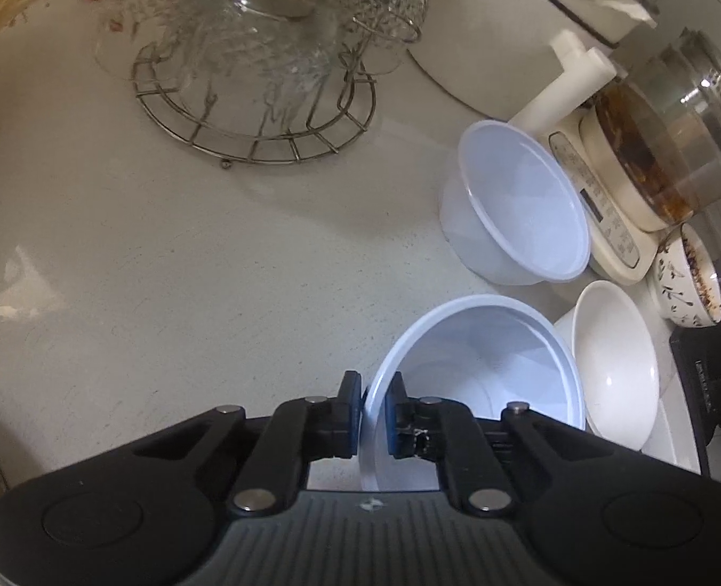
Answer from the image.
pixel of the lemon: Not found.
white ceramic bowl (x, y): (615,364)
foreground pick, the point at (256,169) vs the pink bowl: Can't see any pink bowl.
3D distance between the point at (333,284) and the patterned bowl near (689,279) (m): 0.348
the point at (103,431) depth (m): 0.137
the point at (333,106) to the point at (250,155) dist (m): 0.075
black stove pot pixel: No black stove pot in this image.
